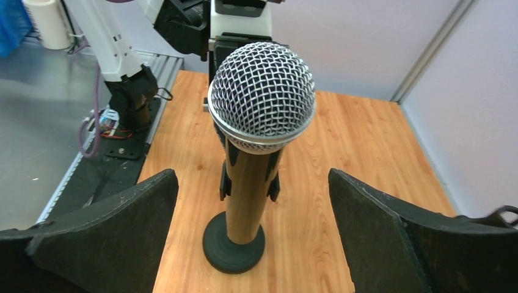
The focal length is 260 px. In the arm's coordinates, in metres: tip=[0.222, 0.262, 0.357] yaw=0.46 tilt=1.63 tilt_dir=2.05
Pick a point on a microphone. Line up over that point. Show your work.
Microphone: pixel (259, 122)
Spot straight below the gripper: (245, 176)
Gap right in the image ≈ -0.001 m
Gap up in the image ≈ 0.003 m
Image right, in the arm's axes = (cos(yaw), sin(yaw)) = (cos(0.46), sin(0.46)) = (0.896, 0.444)
Image up, in the arm's axes = (-sin(yaw), cos(yaw)) = (-0.444, 0.896)
Move = gap right * image right + gap up * image up = -0.001 * (0.896, 0.444) + 0.003 * (-0.444, 0.896) = (-0.002, 0.002) m
Target = tip + move = (0.222, 0.262) + (-0.002, 0.002) = (0.220, 0.264) m
Distance to move = sqrt((-0.002)^2 + 0.002^2) = 0.003 m
Lined up already (within 0.02 m)? 0.003 < 0.02, so yes
